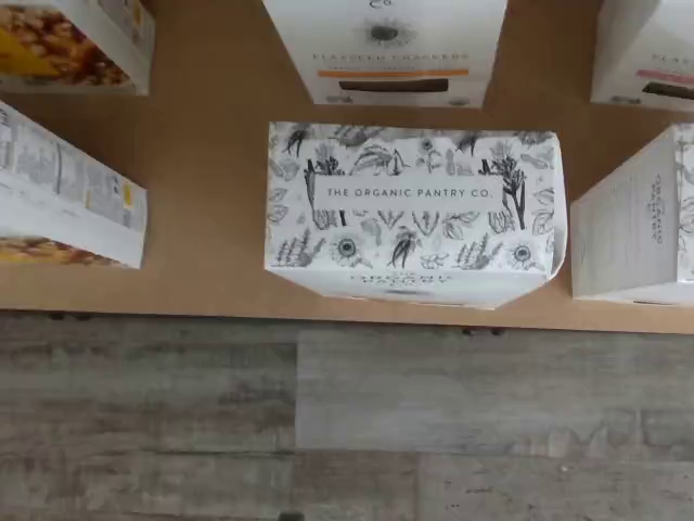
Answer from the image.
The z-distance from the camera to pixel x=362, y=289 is 13.4 inches.
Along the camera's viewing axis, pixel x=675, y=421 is 19.3 inches out.
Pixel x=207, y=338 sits 20.9 inches from the camera.
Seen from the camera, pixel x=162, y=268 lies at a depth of 18.3 inches.
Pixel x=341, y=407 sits 20.3 inches from the camera.
